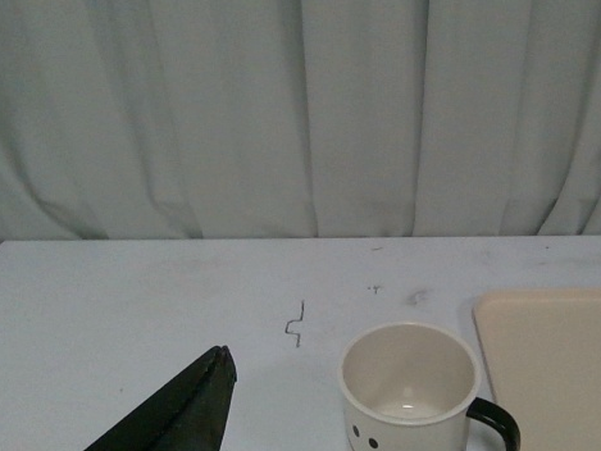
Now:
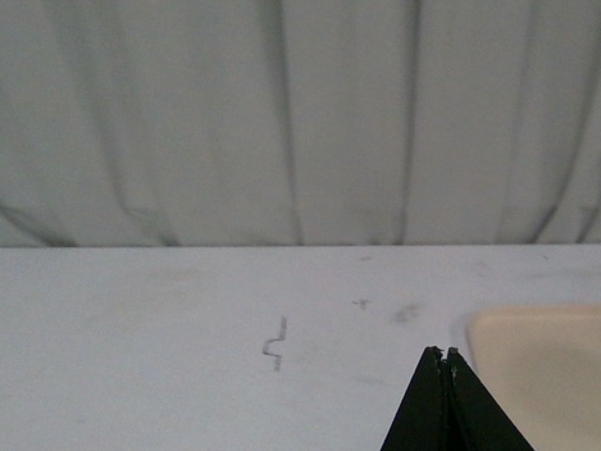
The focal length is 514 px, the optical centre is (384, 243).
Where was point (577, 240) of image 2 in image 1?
[577, 231]
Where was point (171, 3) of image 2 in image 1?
[201, 12]
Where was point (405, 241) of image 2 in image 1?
[415, 233]
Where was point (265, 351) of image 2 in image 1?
[286, 330]
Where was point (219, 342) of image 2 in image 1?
[244, 323]
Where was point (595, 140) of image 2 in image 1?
[592, 136]
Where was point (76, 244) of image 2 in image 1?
[107, 236]
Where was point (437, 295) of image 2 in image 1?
[445, 281]
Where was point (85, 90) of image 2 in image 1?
[121, 92]
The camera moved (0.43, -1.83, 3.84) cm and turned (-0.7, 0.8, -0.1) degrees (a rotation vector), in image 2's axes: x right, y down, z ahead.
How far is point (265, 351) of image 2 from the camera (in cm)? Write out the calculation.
Match in image 1: (286, 330)
Lens distortion: small
With the camera's turn undone = (286, 330) rotated by (0.7, -0.8, 0.1) degrees = (279, 324)
Disparity in y = 324 − 351 = -27 px
Pixels from centre = 324 − 243 = 81 px
Depth = (focal length × move down − pixels from centre × move ahead) ÷ disparity = (514 × (-1.83) − 81 × 3.84) ÷ (-27) = (-940.62 − 311.04) ÷ (-27) = -1251.66 ÷ (-27) = 46.4 cm
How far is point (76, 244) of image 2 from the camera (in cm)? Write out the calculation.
Match in image 1: (107, 236)
Lens distortion: small
With the camera's turn undone = (107, 236) rotated by (0.7, -0.8, 0.1) degrees = (98, 229)
Disparity in x = 98 − 76 = 22 px
Pixels from centre = 98 − 384 = -286 px
Depth = (focal length × move right − pixels from centre × move ahead) ÷ disparity = (514 × 0.43 − (-286) × 3.84) ÷ 22 = (221.02 − (-1098.24)) ÷ 22 = 1319.26 ÷ 22 = 60.0 cm
